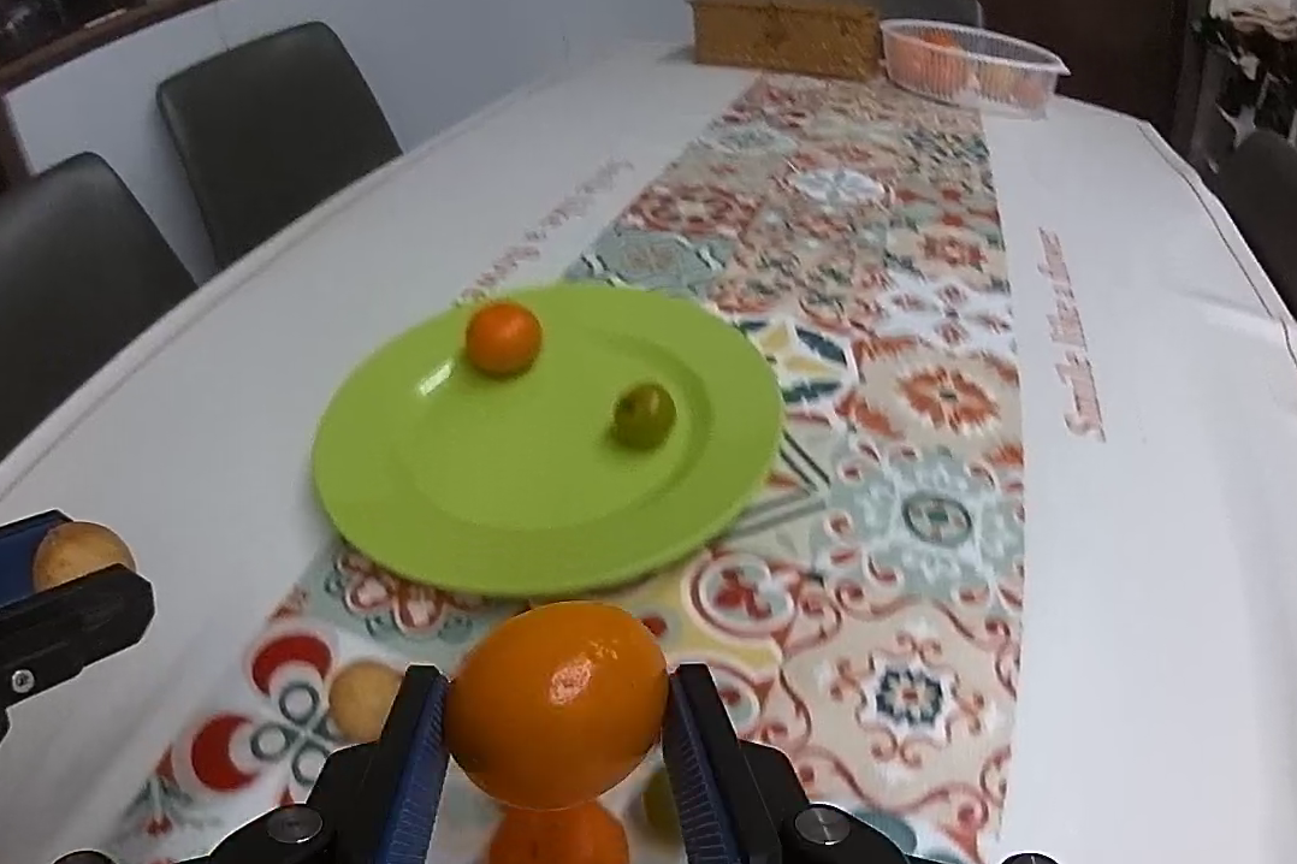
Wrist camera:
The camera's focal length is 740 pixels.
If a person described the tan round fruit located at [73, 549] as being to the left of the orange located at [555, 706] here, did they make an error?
no
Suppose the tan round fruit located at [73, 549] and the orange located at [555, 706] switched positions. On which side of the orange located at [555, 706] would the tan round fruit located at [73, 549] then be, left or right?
right
